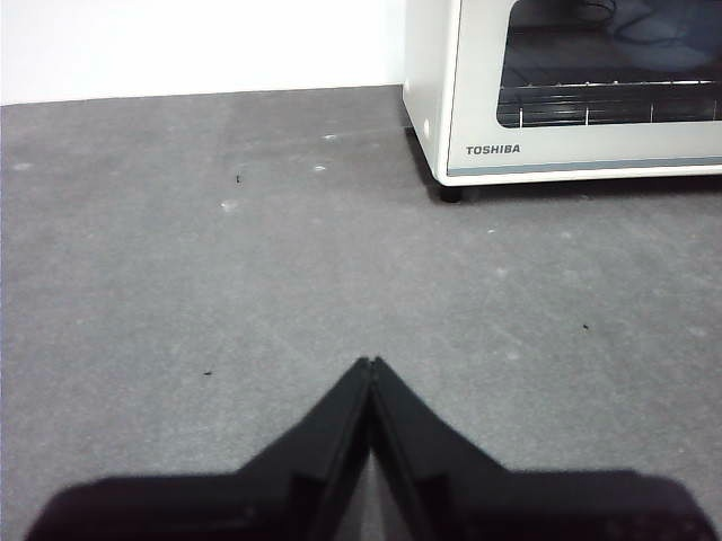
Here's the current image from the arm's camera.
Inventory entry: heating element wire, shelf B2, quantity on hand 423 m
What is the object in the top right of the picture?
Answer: It is a toaster oven.
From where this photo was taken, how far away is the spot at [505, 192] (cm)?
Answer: 43.6
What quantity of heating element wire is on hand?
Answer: 423 m
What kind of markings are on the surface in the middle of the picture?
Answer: Small dark specks and pale spots
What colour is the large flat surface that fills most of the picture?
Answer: The large flat surface is grey.
